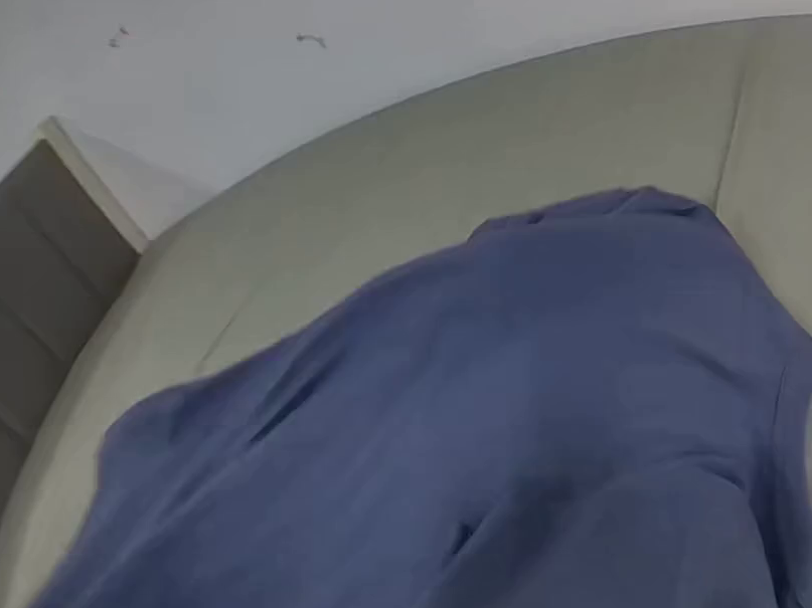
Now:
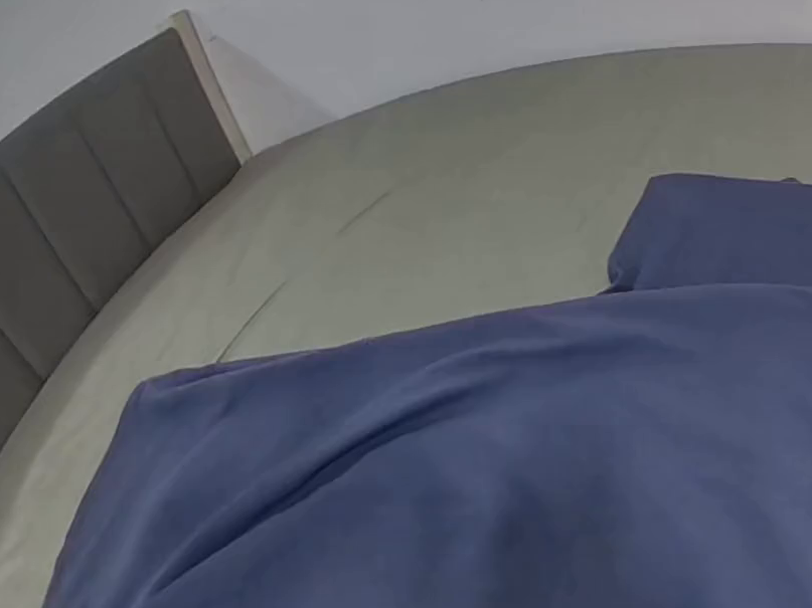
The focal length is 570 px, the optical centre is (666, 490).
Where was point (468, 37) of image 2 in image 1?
[327, 86]
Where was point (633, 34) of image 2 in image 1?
[489, 50]
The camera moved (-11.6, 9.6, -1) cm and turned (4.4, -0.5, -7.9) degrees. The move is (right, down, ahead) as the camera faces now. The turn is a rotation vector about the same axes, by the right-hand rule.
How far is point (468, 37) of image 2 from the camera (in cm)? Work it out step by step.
Same point in image 1: (327, 86)
Lens distortion: too large to triangulate
Depth ≈ 72.8 cm
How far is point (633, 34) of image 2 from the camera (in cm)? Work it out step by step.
Same point in image 1: (489, 50)
Lens distortion: too large to triangulate
Depth ≈ 73.1 cm
